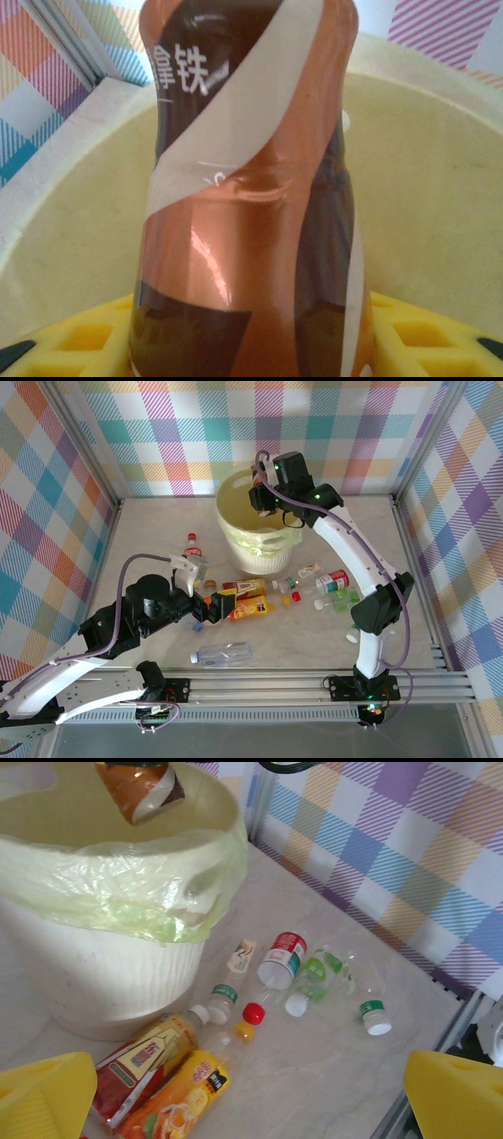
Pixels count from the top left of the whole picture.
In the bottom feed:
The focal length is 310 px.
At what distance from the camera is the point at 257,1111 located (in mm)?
401

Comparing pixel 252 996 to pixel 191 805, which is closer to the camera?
pixel 191 805

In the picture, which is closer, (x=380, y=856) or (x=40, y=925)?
(x=40, y=925)

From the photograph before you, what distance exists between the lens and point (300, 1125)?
401 mm

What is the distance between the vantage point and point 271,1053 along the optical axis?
46.3cm

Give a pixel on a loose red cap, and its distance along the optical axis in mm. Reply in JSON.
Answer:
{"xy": [253, 1014], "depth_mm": 455}

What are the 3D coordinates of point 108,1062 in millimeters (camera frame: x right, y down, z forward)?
(-153, 123, 340)

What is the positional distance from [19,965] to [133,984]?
0.27 metres

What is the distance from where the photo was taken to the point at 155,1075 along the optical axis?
0.35 meters

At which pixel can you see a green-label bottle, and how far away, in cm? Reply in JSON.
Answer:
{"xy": [315, 978], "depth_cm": 51.6}

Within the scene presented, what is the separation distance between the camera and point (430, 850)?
652mm

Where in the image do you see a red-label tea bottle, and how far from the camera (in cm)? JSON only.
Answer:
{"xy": [137, 1065], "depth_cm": 34.4}

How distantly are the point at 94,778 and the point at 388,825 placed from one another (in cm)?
60.4

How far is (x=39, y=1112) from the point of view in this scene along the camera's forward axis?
7.0cm

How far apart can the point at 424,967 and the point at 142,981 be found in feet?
2.27

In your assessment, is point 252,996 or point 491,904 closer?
point 252,996

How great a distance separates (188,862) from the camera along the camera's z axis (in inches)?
9.57

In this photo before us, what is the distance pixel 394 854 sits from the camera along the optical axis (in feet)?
2.33

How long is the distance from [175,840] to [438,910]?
0.66m

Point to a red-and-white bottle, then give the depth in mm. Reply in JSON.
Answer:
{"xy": [283, 959], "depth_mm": 517}

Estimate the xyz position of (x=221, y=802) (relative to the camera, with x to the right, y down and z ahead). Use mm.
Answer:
(-30, -170, 353)

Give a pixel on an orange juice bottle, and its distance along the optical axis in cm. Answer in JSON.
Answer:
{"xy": [177, 1096], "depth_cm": 33.7}
